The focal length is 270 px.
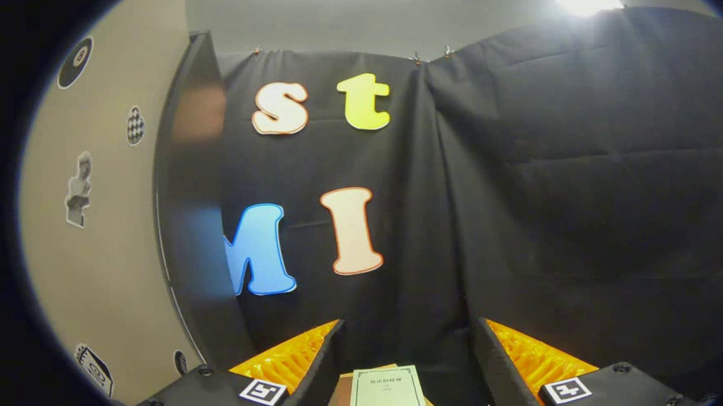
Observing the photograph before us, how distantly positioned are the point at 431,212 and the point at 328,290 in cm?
46.3

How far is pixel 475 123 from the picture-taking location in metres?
0.790

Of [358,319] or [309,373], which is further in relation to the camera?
[358,319]

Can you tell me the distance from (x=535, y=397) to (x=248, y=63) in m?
1.133

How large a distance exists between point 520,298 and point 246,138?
1002mm

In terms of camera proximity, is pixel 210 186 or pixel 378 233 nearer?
pixel 210 186

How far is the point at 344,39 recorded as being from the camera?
1003 mm

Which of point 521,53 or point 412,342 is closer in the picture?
point 521,53

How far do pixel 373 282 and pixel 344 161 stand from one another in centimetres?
48.3

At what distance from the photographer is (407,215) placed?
0.922 meters

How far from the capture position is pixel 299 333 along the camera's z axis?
0.733 meters

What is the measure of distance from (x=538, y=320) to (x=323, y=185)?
0.815 metres

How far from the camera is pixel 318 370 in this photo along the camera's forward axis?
94 millimetres

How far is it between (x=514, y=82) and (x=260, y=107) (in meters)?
0.837

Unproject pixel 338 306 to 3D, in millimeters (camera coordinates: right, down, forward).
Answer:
(-87, 381, 802)

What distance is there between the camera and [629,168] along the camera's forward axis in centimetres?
36.5

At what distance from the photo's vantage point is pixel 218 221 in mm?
517

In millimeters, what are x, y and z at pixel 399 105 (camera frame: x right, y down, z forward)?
(141, -454, 1008)

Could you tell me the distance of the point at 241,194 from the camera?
73.9 centimetres

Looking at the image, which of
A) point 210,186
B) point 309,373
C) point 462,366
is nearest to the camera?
point 309,373

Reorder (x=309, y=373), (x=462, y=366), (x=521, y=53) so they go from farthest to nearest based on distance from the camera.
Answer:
1. (x=462, y=366)
2. (x=521, y=53)
3. (x=309, y=373)

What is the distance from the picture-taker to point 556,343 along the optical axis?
0.485 m

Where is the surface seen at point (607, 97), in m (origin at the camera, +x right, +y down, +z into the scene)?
(0.603, -0.328, 0.396)
